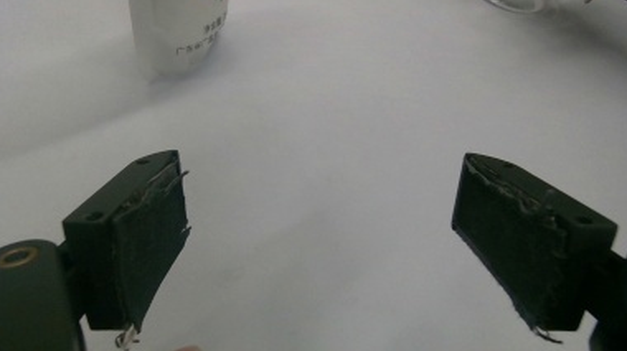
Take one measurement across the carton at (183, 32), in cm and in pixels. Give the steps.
Physical span ~ 5.0 cm
Opposite edges: (132, 32), (218, 32)
Apparent span = 218 - 132 = 86 px
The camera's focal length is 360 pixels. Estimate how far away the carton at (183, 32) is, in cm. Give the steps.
Distance from the camera = focal length * physical span / apparent span = 360 * 5.0 / 86 = 20.9 cm
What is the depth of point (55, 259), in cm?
6.8
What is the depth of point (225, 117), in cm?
21.2
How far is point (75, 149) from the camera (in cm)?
18.2
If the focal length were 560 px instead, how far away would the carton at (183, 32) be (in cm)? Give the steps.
Distance from the camera = focal length * physical span / apparent span = 560 * 5.0 / 86 = 32.6 cm
